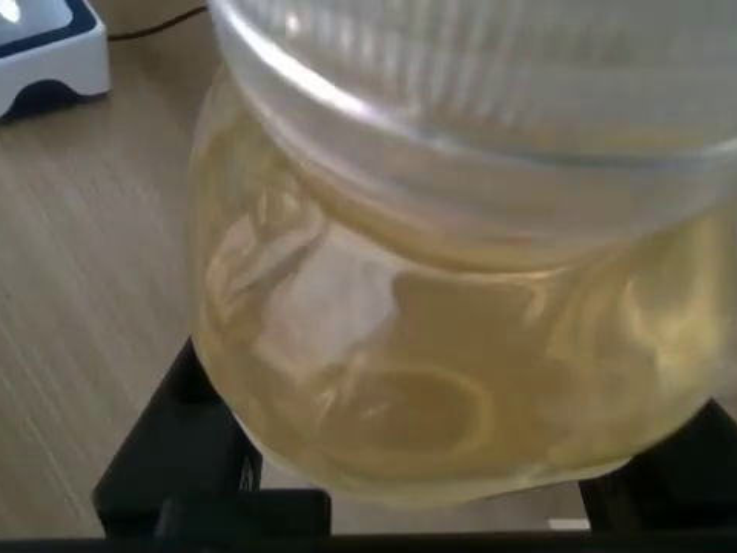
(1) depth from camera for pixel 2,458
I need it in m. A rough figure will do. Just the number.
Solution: 0.29
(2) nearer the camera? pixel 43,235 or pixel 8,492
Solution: pixel 8,492
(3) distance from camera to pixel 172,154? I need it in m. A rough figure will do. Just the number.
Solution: 0.42
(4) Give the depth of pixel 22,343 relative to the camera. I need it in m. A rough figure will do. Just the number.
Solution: 0.31
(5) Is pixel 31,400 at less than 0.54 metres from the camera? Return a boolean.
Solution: True
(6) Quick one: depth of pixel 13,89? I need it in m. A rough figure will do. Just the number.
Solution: 0.35
